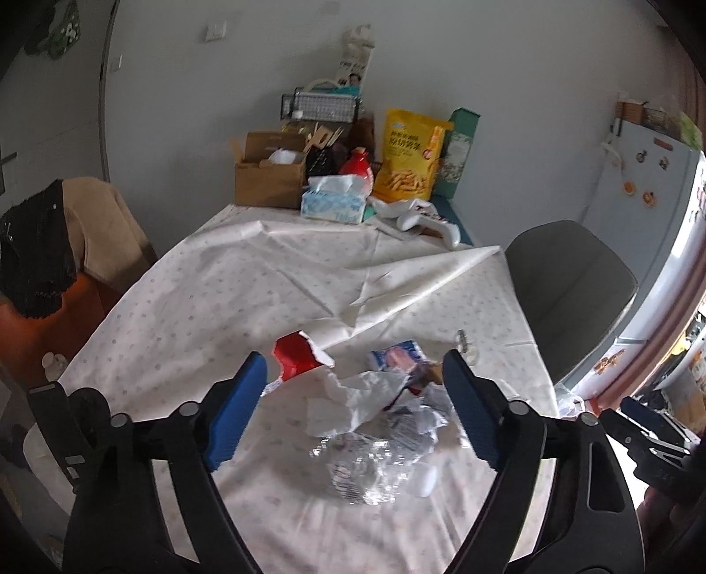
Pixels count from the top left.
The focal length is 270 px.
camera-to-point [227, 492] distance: 17 centimetres
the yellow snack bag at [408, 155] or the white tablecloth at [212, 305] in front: The white tablecloth
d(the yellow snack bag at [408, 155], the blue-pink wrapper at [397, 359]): 66 centimetres
